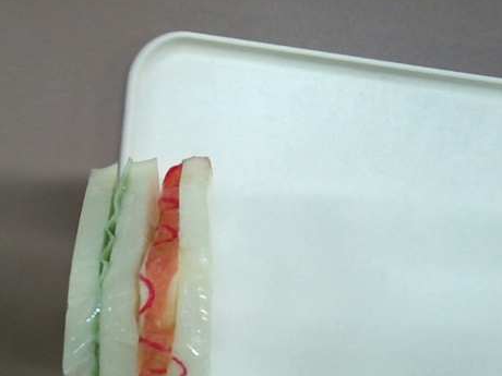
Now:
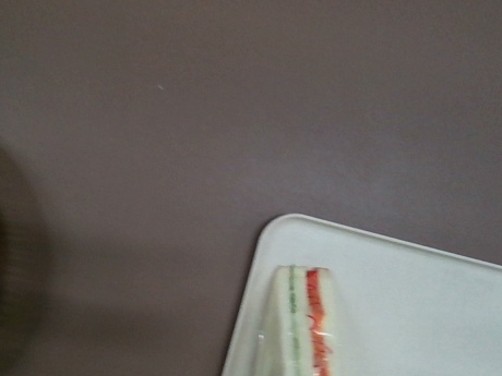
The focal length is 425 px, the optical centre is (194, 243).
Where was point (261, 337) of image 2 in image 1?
hidden
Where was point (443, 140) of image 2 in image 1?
out of view
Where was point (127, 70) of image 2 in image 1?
out of view
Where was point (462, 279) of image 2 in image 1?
[438, 108]
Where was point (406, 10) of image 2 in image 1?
out of view
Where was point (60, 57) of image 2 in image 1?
out of view
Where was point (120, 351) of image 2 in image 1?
out of view
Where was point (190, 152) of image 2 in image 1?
out of view
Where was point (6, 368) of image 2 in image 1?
out of view
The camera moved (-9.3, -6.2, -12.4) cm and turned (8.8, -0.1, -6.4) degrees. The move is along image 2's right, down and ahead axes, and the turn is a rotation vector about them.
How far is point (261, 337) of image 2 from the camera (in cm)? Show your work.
Same point in image 1: hidden, so can't triangulate
Estimated depth ≈ 41.4 cm
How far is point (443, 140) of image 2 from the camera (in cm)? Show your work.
Same point in image 1: out of view, so can't triangulate
Estimated depth ≈ 40.0 cm
